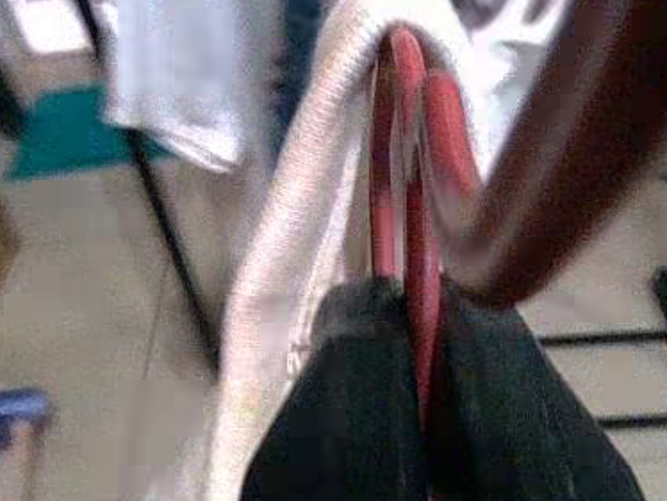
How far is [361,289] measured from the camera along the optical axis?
0.085 meters

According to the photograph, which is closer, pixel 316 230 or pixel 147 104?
pixel 316 230

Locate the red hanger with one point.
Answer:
(412, 77)

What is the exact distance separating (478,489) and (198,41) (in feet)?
1.591

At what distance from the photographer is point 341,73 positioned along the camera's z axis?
0.114 metres

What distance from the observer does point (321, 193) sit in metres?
0.125

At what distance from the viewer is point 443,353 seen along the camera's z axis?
75mm

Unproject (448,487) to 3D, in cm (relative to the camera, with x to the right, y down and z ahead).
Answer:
(1.1, 2.3, 6.9)

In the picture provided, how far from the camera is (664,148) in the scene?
60 millimetres

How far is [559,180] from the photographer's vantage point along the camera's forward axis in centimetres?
6.1

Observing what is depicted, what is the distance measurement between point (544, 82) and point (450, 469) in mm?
37

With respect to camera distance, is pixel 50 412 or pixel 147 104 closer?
pixel 147 104

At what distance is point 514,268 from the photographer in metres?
0.063

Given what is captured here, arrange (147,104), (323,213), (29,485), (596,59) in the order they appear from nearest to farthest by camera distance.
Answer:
1. (596,59)
2. (323,213)
3. (147,104)
4. (29,485)

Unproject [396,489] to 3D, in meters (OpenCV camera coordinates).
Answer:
(0.005, 0.020, 0.061)

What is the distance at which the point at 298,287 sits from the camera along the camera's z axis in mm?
131

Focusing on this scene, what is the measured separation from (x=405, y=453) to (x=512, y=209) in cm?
2.4

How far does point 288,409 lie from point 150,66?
48.0cm
